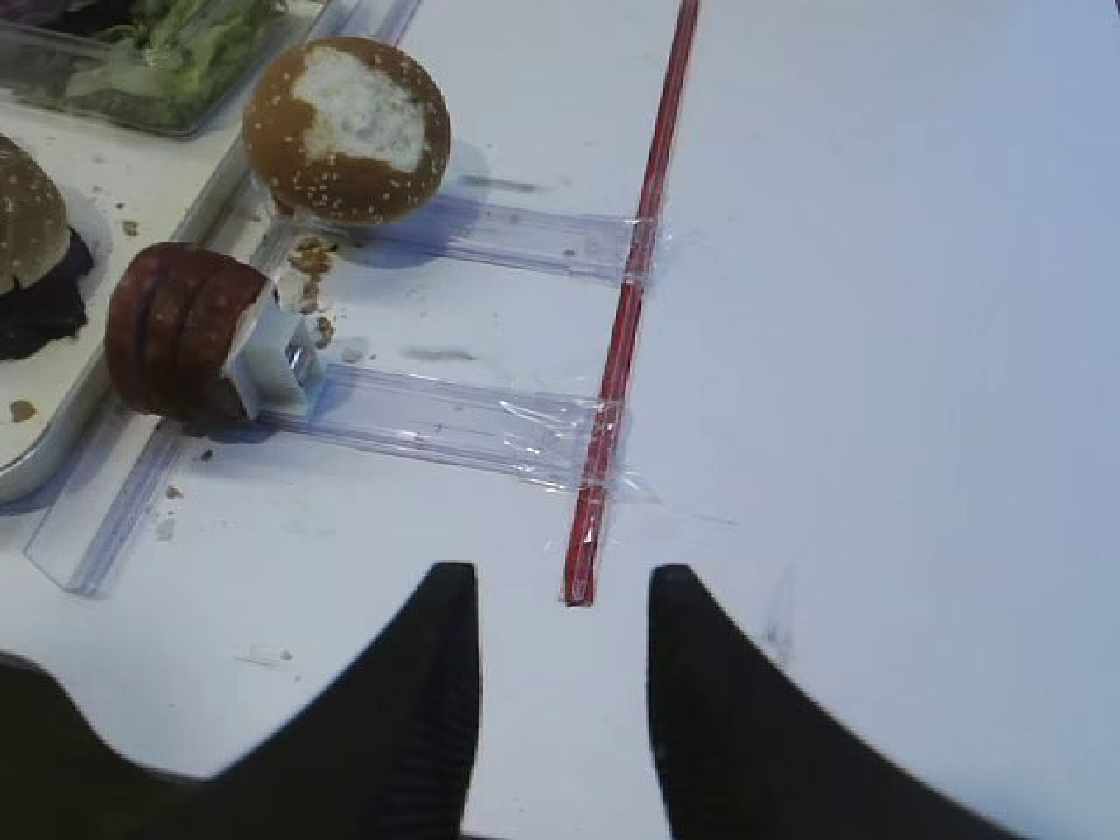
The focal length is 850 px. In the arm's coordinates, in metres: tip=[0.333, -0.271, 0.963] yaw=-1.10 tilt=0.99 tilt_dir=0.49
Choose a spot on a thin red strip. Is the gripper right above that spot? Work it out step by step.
Thin red strip: at (627, 317)
Where the gripper would land: (567, 830)
Error right in the image ≈ 0.026 m
Error up in the image ≈ 0.202 m
Image right, in the arm's axes = (cos(yaw), sin(yaw)) = (cos(-1.10), sin(-1.10)) = (0.454, -0.891)
Image up, in the arm's axes = (-sin(yaw), cos(yaw)) = (0.891, 0.454)
Move = error right × image right + error up × image up = 0.026 × (0.454, -0.891) + 0.202 × (0.891, 0.454) = (0.192, 0.069) m
Target = tip + move = (0.333, -0.271) + (0.192, 0.069) = (0.525, -0.202) m
Distance to move = √(0.192² + 0.069²) = 0.204 m
Lined up (within 0.02 m)? 0.204 ≥ 0.02, so no
